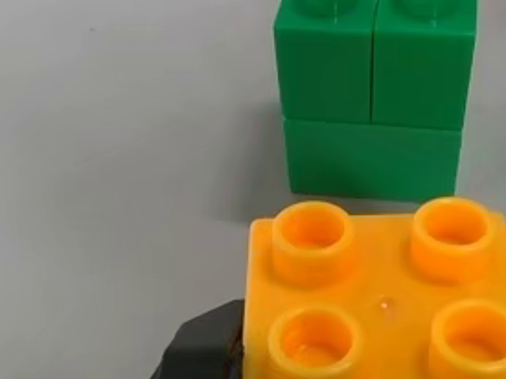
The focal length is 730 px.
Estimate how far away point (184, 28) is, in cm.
15.7
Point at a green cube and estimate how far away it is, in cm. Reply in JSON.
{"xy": [324, 17], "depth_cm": 10.7}
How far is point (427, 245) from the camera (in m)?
0.080
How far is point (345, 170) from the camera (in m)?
0.126
